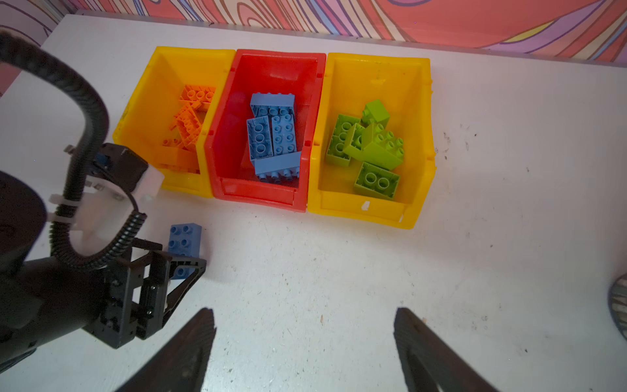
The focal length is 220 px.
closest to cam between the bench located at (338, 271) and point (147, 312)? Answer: point (147, 312)
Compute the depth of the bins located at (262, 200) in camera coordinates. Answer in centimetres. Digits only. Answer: 27.0
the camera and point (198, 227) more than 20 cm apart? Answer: yep
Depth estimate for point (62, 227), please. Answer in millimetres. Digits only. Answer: 149
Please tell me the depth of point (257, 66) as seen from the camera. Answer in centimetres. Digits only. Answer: 30.4
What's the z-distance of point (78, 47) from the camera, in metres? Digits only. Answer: 0.450
